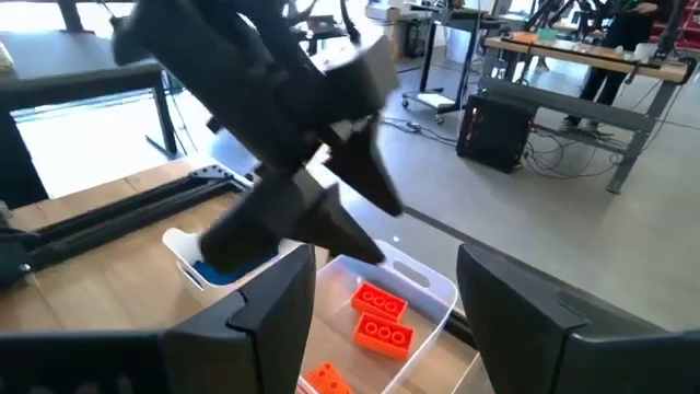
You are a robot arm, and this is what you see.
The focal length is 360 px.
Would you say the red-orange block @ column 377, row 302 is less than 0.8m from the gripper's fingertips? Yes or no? Yes.
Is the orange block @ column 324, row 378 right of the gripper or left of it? Left.
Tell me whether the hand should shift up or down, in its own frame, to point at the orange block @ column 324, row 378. Down.
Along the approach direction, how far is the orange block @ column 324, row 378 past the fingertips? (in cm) Around 18cm.
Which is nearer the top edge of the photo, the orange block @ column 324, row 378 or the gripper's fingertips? The gripper's fingertips.
